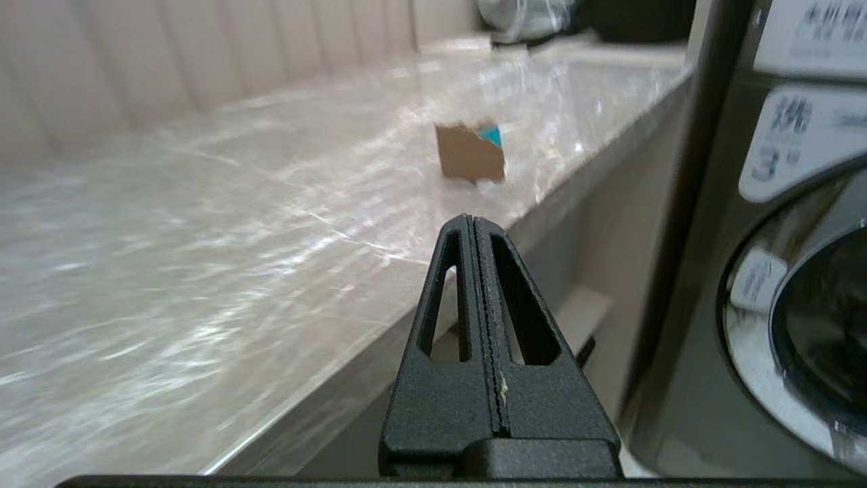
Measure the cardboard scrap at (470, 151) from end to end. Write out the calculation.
Actual size: about 4.2 cm
Endpoints: (468, 127), (473, 181)
Apparent size = sqrt((473 - 468)^2 + (181 - 127)^2) = 54 px
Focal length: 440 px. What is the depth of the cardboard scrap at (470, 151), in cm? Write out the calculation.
Distance = focal length * actual size / apparent size = 440 * 4.2 / 54 = 34.2 cm
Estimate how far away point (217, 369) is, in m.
0.20
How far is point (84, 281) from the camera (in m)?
0.29
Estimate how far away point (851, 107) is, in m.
0.49
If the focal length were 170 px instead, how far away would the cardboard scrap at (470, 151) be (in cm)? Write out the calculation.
Distance = focal length * actual size / apparent size = 170 * 4.2 / 54 = 13.2 cm
